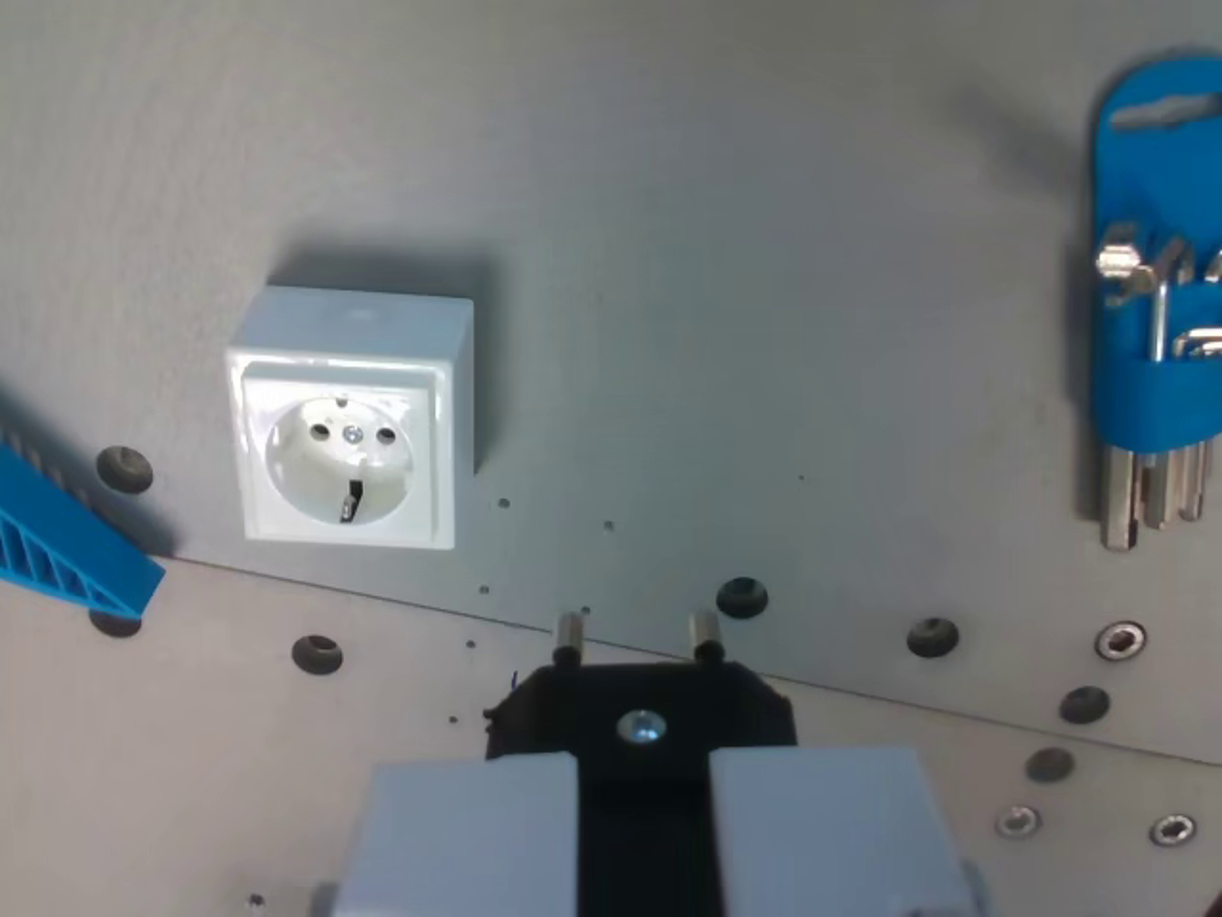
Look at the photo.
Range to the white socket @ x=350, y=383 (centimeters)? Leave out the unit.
31.1
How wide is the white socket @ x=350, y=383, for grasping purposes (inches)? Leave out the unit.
2.7
